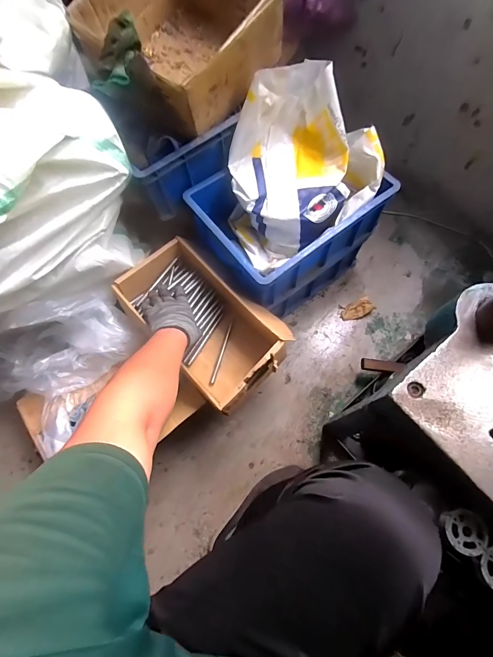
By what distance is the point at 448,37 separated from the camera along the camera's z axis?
792 millimetres

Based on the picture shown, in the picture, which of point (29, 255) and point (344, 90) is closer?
point (29, 255)

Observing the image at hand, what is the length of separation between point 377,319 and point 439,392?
52.8cm

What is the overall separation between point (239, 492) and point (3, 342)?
639 millimetres

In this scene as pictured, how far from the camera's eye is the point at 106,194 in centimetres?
62.0

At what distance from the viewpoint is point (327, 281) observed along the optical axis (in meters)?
0.937

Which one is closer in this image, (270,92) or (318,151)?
(270,92)

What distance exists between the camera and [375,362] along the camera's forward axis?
32.22 inches

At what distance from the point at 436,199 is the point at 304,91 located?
54.8cm

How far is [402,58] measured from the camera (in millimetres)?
892

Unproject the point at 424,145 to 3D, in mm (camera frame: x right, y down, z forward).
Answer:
(526, -539, 995)

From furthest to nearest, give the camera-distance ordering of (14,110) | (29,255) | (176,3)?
(176,3) > (29,255) > (14,110)

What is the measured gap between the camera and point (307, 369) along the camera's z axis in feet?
2.916

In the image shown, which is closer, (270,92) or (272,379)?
(270,92)

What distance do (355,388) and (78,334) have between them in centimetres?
67.1

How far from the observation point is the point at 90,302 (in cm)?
73.1

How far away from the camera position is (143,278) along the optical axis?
2.611ft

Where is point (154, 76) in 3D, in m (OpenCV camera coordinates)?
(-0.156, -0.427, 0.577)

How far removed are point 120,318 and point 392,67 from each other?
985mm

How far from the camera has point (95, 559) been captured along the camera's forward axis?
0.218 meters

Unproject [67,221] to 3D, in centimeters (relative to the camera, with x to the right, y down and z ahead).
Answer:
(-31.6, -19.0, 60.4)

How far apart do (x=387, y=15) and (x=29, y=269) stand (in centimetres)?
103.6

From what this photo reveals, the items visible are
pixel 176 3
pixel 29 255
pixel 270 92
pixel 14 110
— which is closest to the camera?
pixel 14 110
